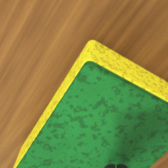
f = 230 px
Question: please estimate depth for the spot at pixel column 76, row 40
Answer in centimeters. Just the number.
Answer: 13.5

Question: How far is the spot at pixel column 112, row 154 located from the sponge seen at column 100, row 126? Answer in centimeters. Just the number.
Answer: 2.3

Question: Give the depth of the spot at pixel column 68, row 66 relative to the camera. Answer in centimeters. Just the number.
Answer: 14.5

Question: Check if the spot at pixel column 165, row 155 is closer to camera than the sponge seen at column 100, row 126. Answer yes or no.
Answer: No

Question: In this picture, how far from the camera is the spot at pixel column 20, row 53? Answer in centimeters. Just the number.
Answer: 14.3

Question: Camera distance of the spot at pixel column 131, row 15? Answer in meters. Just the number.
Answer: 0.124

